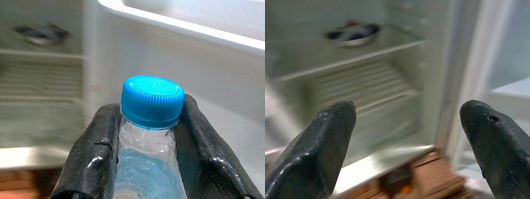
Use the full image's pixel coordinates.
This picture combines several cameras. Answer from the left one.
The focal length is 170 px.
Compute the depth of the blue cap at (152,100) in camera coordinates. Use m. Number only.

0.067

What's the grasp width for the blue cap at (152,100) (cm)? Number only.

2.8

